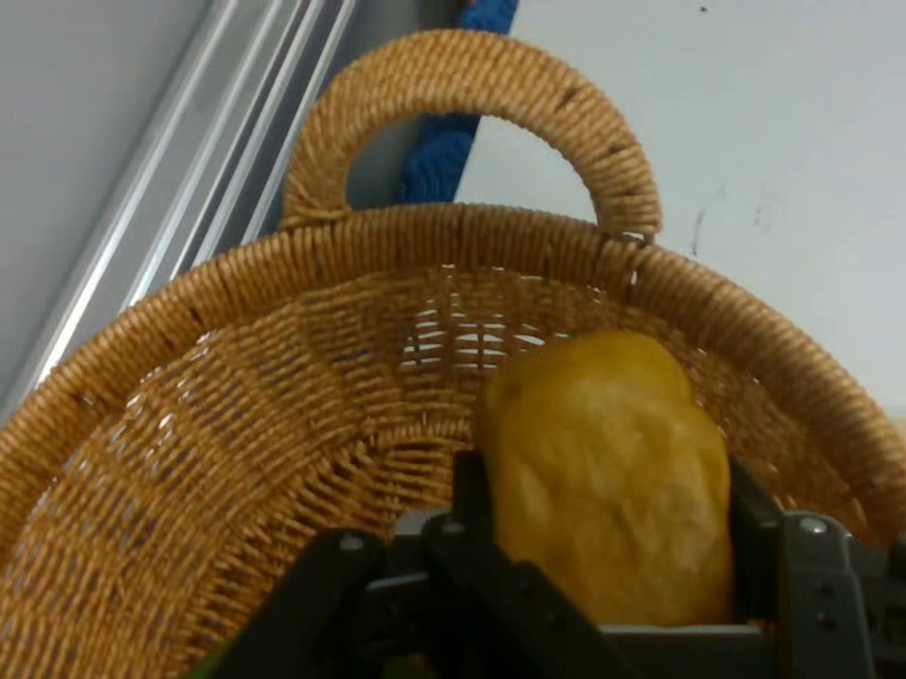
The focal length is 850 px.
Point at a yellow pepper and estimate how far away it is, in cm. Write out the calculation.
Location: (612, 483)
Endpoints: (490, 483), (729, 476)
Apparent span = √((729 − 490)² + (483 − 476)²) = 239 px
True span ≈ 4.2 cm
Depth = focal length × true span / apparent span = 850 × 4.2 / 239 = 14.9 cm
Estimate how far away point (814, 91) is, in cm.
36.4
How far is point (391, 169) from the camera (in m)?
0.650
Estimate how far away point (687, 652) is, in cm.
10.9
